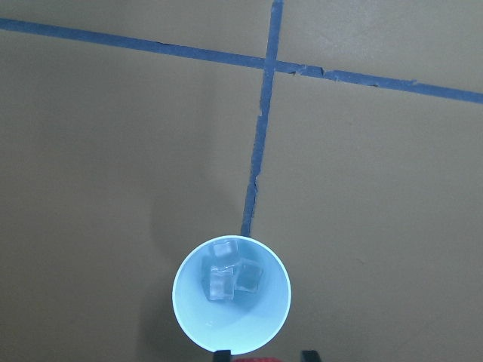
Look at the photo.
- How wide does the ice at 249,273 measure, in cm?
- Approximately 2.2 centimeters
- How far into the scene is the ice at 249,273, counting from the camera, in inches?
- Approximately 11.9 inches
